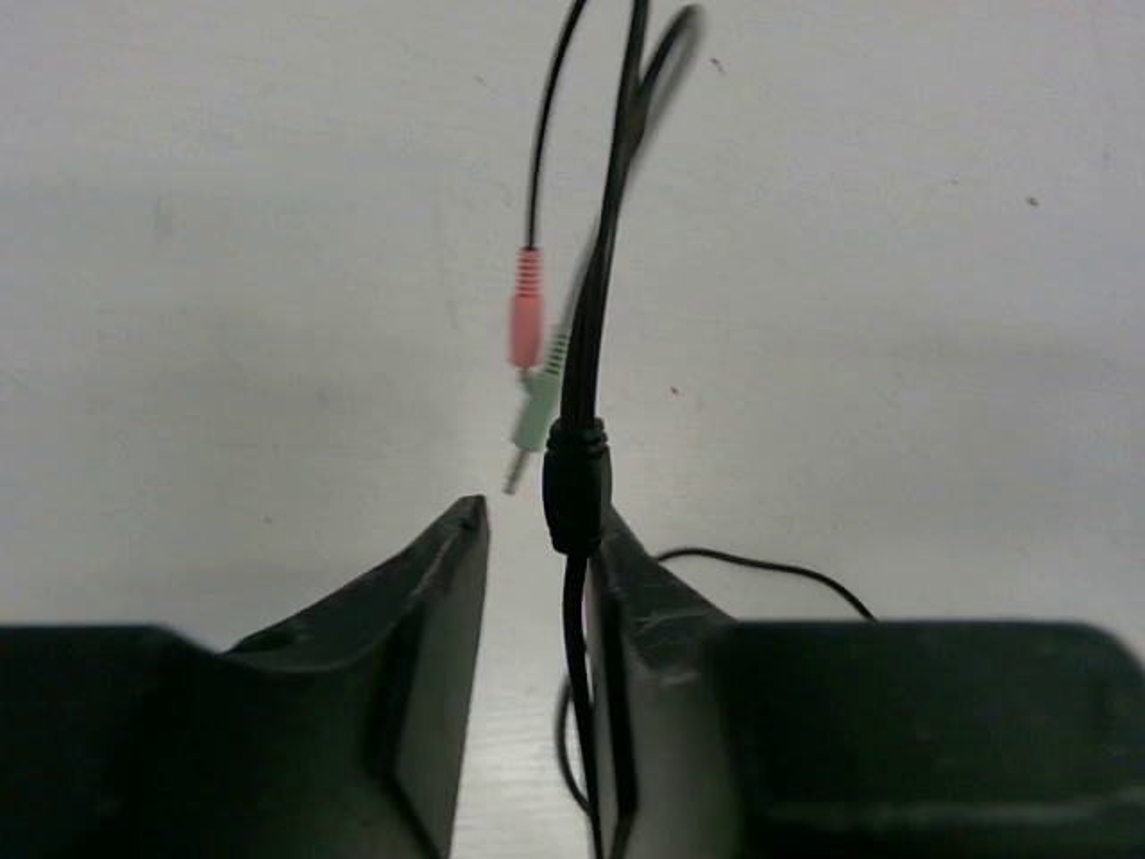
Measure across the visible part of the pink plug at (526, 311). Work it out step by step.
True size: about 5.6 cm
Opposite edges: (526, 247), (526, 367)
Size in the image = 367 - 247 = 120 px
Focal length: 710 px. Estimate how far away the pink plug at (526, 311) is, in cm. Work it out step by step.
Distance from the camera = focal length * true size / size in the image = 710 * 5.6 / 120 = 33.1 cm
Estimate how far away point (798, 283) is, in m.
0.358
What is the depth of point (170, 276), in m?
0.280
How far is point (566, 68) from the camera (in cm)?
34.3
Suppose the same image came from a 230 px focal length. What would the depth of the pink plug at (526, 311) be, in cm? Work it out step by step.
Distance from the camera = focal length * true size / size in the image = 230 * 5.6 / 120 = 10.7 cm
